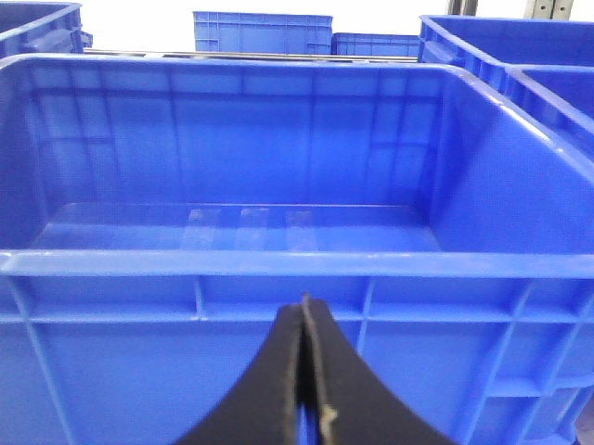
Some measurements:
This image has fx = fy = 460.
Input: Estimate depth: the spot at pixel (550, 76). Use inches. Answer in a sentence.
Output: The range from the camera to the spot at pixel (550, 76) is 17.9 inches.
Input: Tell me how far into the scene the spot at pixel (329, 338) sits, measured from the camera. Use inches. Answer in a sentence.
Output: Relative to the camera, the spot at pixel (329, 338) sits at a depth of 3.6 inches.
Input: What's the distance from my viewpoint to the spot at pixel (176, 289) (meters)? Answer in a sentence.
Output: The spot at pixel (176, 289) appears at a camera distance of 0.182 meters.
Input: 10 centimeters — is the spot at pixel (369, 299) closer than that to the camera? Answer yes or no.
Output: no
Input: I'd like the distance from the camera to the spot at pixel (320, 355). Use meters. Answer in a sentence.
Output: Along the camera's viewing axis, the spot at pixel (320, 355) is 0.086 meters out.
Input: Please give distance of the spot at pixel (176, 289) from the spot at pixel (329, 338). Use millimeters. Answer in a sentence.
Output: distance from the spot at pixel (176, 289) to the spot at pixel (329, 338) is roughly 104 millimeters
